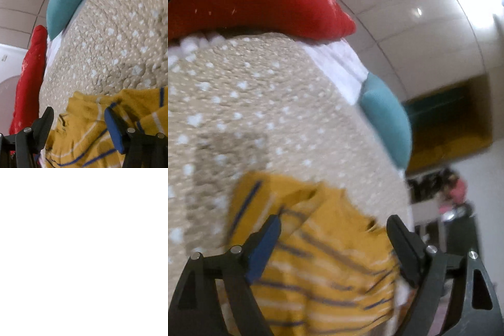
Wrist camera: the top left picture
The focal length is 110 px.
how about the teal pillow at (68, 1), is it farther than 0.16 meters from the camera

yes

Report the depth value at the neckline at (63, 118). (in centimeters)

It's about 28.7 centimeters away.

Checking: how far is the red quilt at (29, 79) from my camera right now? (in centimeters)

About 64.9 centimeters.

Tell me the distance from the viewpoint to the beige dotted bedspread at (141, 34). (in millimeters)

About 112 millimeters from the camera.

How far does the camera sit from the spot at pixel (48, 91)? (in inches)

Roughly 17.9 inches.

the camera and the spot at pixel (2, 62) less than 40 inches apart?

no

